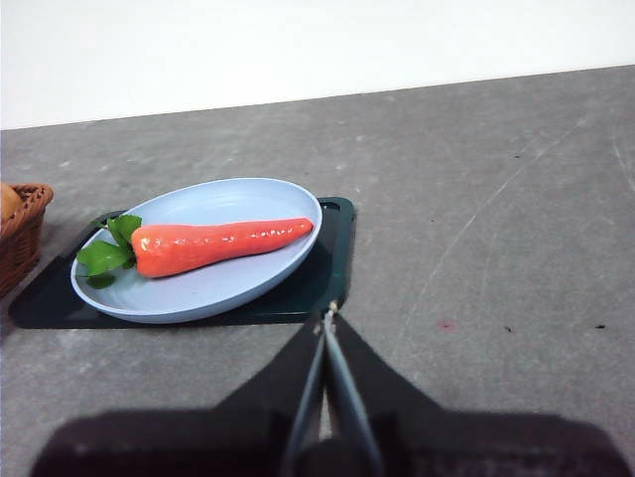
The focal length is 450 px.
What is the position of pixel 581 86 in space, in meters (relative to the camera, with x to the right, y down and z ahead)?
(0.348, -0.204, 0.610)

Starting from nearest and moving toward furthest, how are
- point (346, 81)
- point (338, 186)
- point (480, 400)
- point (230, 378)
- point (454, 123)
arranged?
point (480, 400) < point (230, 378) < point (338, 186) < point (454, 123) < point (346, 81)

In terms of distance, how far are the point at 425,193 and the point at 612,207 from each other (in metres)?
0.15

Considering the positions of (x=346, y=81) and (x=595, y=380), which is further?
(x=346, y=81)

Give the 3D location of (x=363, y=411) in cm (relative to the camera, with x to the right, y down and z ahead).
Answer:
(0.7, 3.1, 7.8)

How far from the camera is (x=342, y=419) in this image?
99mm

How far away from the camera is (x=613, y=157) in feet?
1.42

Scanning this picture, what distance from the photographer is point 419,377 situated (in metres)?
0.26

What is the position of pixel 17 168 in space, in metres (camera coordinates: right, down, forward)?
(-0.450, -0.100, 0.655)

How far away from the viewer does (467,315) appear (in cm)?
28.9

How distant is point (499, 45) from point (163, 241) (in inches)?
22.88

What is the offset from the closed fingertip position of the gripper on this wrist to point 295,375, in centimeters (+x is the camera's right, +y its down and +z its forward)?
(-0.7, -0.2, -3.3)

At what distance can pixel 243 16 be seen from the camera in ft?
2.27

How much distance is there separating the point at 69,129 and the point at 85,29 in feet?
0.56

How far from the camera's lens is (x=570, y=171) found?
42.3 cm

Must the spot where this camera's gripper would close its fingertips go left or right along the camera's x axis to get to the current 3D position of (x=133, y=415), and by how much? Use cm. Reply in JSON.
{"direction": "left", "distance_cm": 2.5}

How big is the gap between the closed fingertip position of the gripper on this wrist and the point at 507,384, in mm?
163

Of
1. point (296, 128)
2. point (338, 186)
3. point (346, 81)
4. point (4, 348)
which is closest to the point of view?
point (4, 348)

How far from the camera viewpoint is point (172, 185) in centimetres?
52.9

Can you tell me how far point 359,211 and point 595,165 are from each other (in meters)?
0.23

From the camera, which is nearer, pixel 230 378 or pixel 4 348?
pixel 230 378

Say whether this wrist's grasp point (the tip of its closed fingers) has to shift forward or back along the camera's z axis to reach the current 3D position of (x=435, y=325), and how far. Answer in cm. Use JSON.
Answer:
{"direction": "forward", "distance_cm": 16.3}

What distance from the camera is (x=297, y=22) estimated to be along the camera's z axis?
68.7 cm

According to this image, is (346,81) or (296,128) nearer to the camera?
(296,128)

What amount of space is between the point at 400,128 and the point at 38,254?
426mm

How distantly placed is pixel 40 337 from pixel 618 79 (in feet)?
2.40

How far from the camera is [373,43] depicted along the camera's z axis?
689mm
